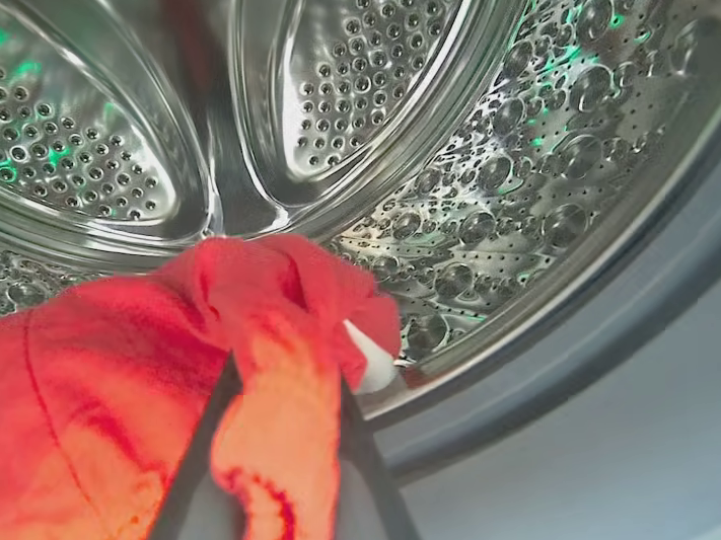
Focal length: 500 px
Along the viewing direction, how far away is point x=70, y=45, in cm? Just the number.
29.6
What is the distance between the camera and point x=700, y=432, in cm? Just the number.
12.0
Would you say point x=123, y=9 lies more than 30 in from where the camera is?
No.
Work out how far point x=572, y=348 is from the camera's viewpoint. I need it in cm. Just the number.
14.6
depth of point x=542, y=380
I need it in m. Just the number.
0.147
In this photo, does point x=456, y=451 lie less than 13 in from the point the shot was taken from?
Yes.
